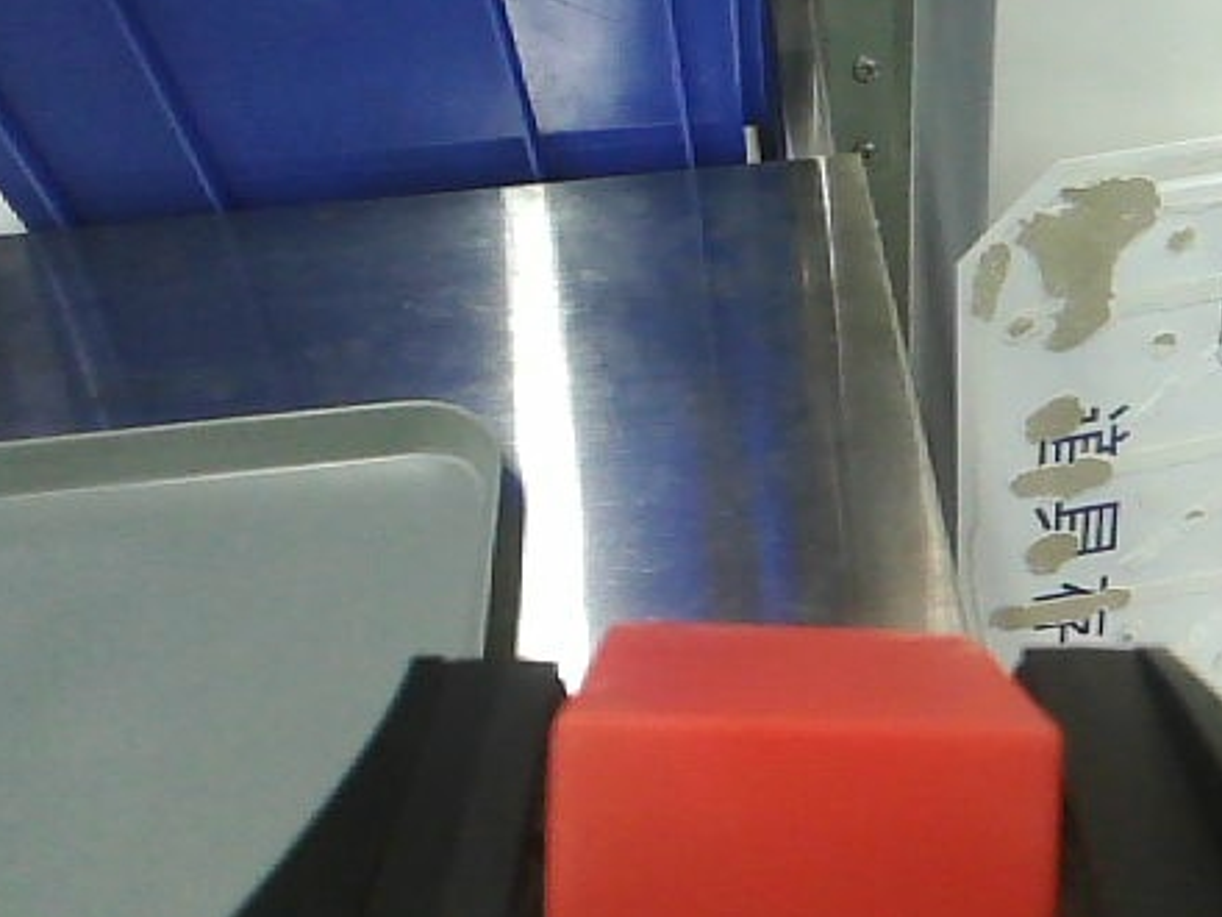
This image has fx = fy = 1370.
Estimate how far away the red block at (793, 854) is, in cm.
8.5
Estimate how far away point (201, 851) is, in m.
0.346
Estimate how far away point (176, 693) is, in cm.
38.3
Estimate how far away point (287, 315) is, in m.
0.517
